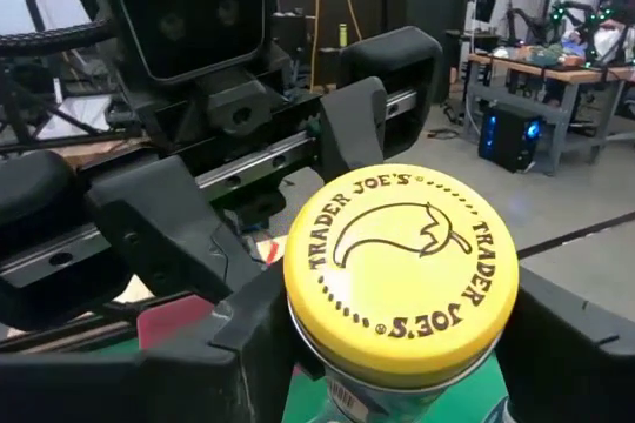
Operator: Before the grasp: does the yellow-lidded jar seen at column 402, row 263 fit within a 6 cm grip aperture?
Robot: yes
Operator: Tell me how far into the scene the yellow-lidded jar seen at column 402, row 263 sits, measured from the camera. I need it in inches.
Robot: Roughly 3.0 in from the viewpoint.
